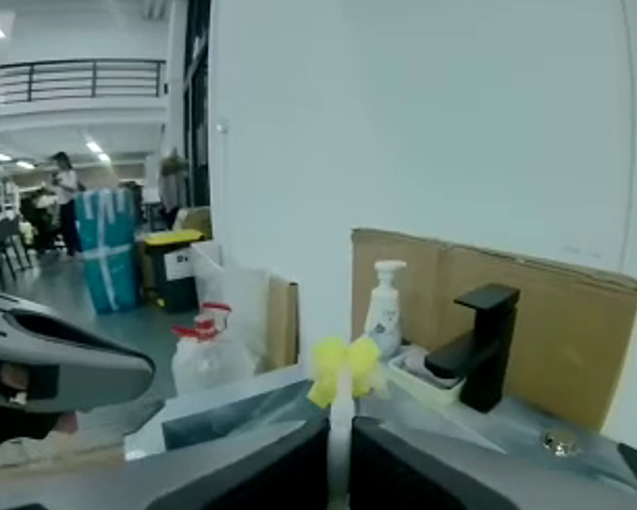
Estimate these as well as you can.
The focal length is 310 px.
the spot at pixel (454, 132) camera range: 51.5 centimeters
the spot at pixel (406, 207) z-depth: 63.7 centimeters
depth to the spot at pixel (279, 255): 123.9 centimeters
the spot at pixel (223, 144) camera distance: 185.3 centimeters
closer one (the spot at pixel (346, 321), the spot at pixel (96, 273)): The spot at pixel (346, 321)
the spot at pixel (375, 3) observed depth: 63.9 centimeters
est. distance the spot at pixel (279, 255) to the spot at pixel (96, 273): 163.5 centimeters
